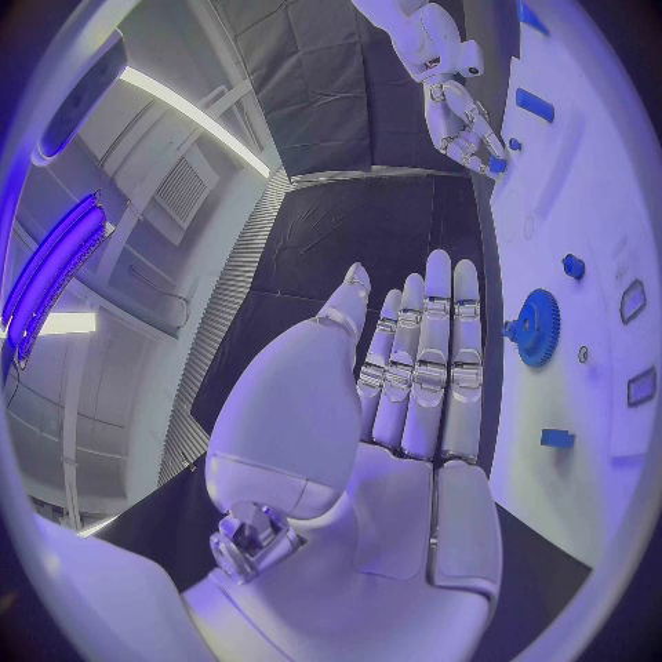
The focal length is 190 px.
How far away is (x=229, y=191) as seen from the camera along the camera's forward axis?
1.874 metres

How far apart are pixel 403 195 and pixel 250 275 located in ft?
3.490

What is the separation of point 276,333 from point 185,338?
3.630ft

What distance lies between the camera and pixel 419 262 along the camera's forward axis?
2.442 feet

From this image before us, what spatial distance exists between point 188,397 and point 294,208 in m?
1.366

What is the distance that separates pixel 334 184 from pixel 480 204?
105.8 cm

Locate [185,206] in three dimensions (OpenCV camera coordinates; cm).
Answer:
(-166.3, -113.4, 150.3)

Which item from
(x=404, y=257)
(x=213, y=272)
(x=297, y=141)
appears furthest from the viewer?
(x=213, y=272)

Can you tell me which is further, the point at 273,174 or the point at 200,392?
the point at 273,174

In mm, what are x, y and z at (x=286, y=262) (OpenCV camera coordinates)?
(-285, -332, 1045)

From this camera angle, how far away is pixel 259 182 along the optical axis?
165.3 centimetres

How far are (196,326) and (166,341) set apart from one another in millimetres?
500

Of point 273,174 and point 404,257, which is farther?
point 273,174

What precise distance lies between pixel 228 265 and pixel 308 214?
31.06 inches

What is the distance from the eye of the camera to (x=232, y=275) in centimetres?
130.4

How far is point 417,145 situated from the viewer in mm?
838

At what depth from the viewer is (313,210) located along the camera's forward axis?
109.8 cm

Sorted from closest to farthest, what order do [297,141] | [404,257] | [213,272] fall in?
[404,257] < [297,141] < [213,272]

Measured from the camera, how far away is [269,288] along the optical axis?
1.034 metres

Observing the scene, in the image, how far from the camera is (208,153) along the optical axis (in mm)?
1534

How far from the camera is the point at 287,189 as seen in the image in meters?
1.358

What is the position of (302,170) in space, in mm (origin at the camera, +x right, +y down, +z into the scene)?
(-238, -975, 1183)

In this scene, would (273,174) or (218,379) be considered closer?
(218,379)
